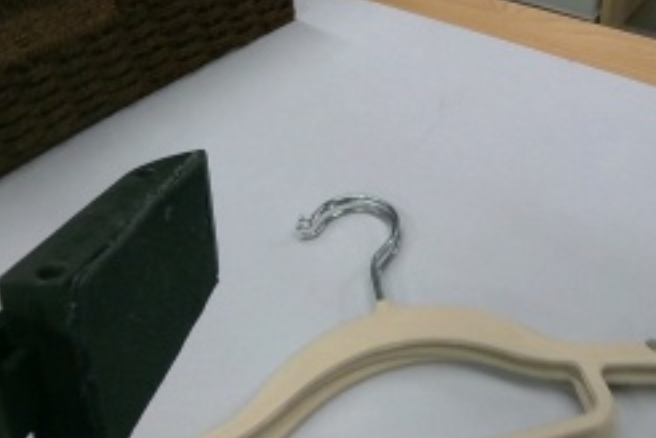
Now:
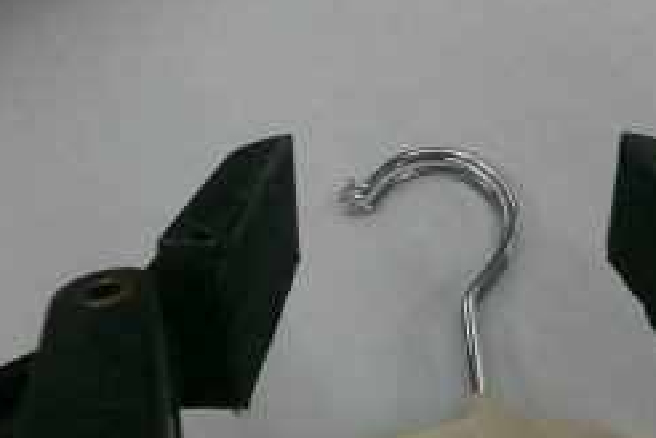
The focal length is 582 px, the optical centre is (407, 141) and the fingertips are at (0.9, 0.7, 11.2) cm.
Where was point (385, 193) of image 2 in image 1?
[324, 225]
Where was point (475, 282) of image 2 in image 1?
[378, 259]
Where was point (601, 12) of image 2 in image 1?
[448, 116]
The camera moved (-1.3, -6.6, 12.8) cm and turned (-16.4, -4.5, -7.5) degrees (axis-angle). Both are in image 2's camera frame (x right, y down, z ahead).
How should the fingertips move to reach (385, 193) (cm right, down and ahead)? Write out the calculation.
Same point in image 1: (324, 225)
Lens distortion: small
With the camera's turn undone = (324, 225) rotated by (16.4, 4.5, 7.5) degrees = (371, 49)
Parallax in y = 49 − 193 = -144 px
Pixels from centre = 49 − 141 = -92 px
Depth = (focal length × move down − pixels from centre × move ahead) ÷ parallax = (582 × (-6.6) − (-92) × 12.8) ÷ (-144) = (-3841.2 − (-1177.6)) ÷ (-144) = -2663.6 ÷ (-144) = 18.5 cm
Right of the camera = (x − centre x) × depth ÷ focal length = (385 − 407) × 18.5 ÷ 582 = -0.7 cm
Down from the camera = (y − centre y) × depth ÷ focal length = (193 − 141) × 18.5 ÷ 582 = 1.7 cm
Offset = (right, down, depth) − fingertips = (-0.7, 1.7, 18.5) − (0.9, 0.7, 11.2) = (-1.6, 1.0, 7.3) cm
Between the fingers? no
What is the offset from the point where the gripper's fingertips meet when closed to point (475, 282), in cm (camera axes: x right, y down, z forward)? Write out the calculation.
Same point in image 1: (378, 259)
Lens distortion: small
With the camera's turn undone = (378, 259) rotated by (16.4, 4.5, 7.5) degrees = (420, 89)
Parallax in y = 89 − 282 = -193 px
Pixels from centre = 89 − 141 = -52 px
Depth = (focal length × move down − pixels from centre × move ahead) ÷ parallax = (582 × (-6.6) − (-52) × 12.8) ÷ (-193) = (-3841.2 − (-665.6)) ÷ (-193) = -3175.6 ÷ (-193) = 16.5 cm
Right of the camera = (x − centre x) × depth ÷ focal length = (475 − 407) × 16.5 ÷ 582 = 1.9 cm
Down from the camera = (y − centre y) × depth ÷ focal length = (282 − 141) × 16.5 ÷ 582 = 4.0 cm
Offset = (right, down, depth) − fingertips = (1.9, 4.0, 16.5) − (0.9, 0.7, 11.2) = (1.0, 3.3, 5.3) cm
Between the fingers? no
